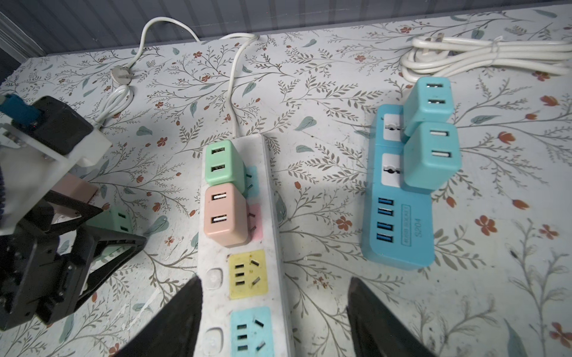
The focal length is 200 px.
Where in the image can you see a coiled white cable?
[480,52]

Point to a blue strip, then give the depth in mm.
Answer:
[399,222], 174 mm

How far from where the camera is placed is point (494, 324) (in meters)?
0.158

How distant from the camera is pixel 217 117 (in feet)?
1.015

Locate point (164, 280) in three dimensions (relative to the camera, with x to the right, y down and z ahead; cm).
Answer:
(-11.8, 10.8, 21.5)

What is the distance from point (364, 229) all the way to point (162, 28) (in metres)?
0.556

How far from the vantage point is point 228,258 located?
18.4cm

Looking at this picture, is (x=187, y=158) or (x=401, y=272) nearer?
(x=401, y=272)

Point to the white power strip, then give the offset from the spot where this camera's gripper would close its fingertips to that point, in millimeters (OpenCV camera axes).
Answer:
(276, 278), offset (2, 33, 76)

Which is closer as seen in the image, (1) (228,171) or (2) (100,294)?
(1) (228,171)

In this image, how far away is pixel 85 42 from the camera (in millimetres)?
509

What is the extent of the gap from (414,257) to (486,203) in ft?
0.351

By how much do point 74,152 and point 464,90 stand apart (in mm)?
424

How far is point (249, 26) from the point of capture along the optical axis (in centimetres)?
42.4

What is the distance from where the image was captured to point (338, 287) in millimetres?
186

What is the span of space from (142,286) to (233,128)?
0.678 ft

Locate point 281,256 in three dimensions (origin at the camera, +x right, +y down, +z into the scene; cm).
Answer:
(0.6, 7.7, 19.8)

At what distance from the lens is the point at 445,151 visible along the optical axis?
14.7 centimetres

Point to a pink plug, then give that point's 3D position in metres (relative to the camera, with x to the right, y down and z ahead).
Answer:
(225, 213), at (-0.038, 0.029, 0.155)

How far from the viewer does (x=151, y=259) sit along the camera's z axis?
0.227m

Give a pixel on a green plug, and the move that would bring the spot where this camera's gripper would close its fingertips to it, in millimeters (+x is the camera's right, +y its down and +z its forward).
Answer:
[221,162], offset (-46, -60, 82)

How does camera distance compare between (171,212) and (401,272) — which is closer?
(401,272)
